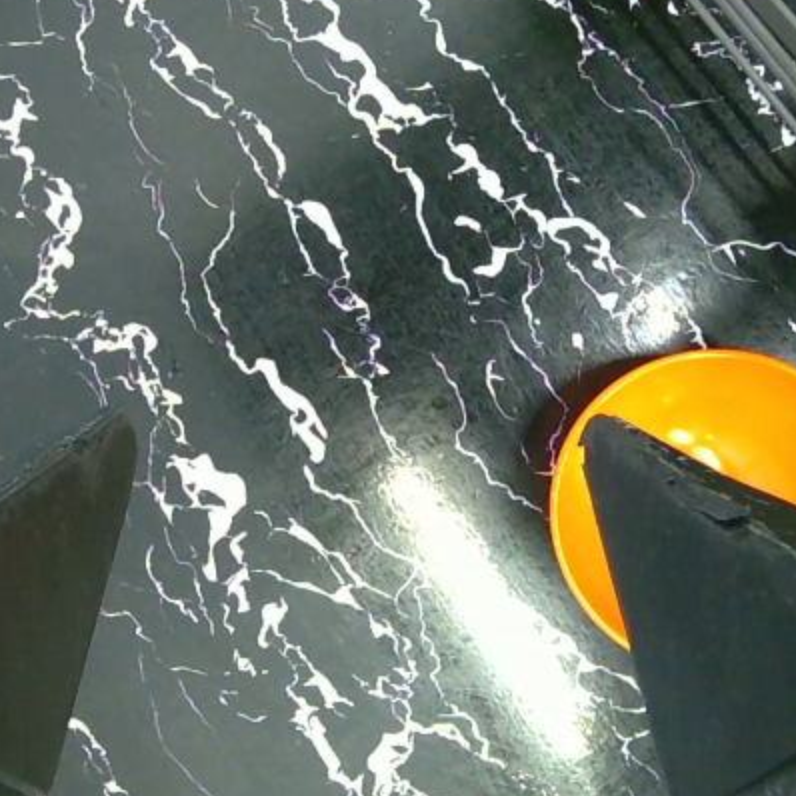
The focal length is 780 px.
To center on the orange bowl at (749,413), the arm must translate right.
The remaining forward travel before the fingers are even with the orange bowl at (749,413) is eighty-four millimetres.
